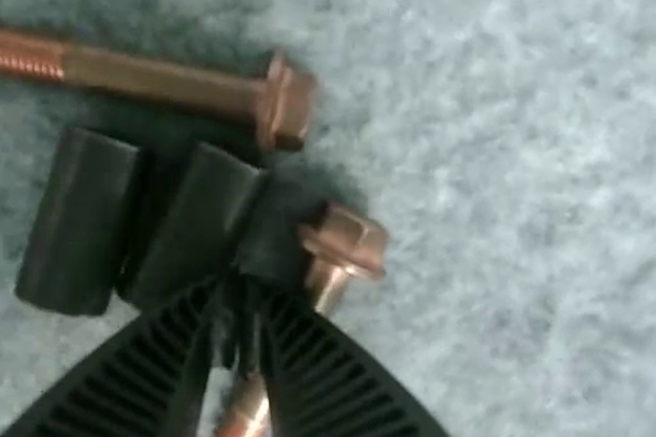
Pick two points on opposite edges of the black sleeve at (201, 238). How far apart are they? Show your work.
Real size: about 1.6 cm
Endpoints: (161, 213), (232, 258)
Size in the image = sqrt((232 - 161)^2 + (258 - 213)^2) = 84 px
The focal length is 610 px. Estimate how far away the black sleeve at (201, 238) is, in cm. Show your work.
Distance from the camera = focal length * real size / size in the image = 610 * 1.6 / 84 = 11.6 cm
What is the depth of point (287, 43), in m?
0.121
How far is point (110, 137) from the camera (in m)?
0.111
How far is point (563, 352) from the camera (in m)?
0.127
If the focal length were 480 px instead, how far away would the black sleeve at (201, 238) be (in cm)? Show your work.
Distance from the camera = focal length * real size / size in the image = 480 * 1.6 / 84 = 9.1 cm
